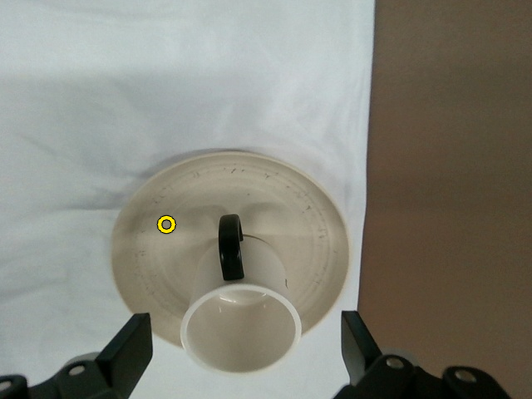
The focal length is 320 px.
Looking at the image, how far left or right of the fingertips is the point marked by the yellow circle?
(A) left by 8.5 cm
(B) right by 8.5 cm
(A) left by 8.5 cm
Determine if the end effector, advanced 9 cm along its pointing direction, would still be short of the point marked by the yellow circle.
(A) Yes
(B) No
(A) Yes
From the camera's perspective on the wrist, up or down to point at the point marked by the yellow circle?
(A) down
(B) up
(B) up
